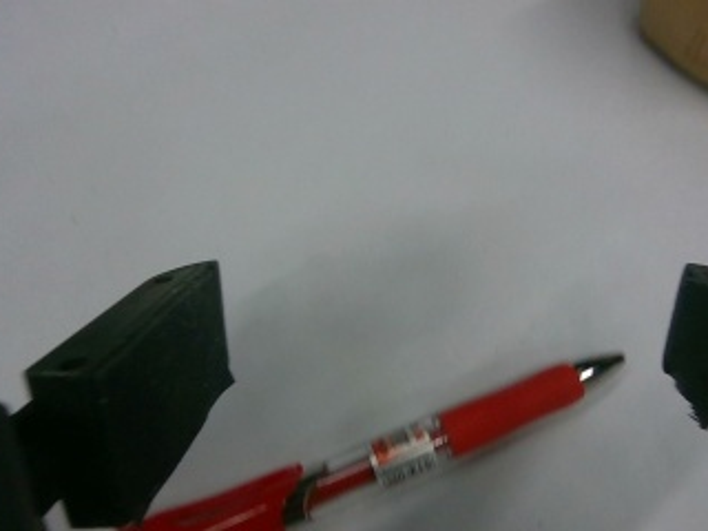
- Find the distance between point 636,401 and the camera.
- 0.128 m
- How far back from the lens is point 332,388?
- 0.138 m
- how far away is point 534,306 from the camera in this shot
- 0.144 m
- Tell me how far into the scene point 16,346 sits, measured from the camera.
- 0.154 m
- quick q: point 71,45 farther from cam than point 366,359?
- yes
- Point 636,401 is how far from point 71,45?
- 0.262 m
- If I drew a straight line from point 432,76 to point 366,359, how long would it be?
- 0.124 m
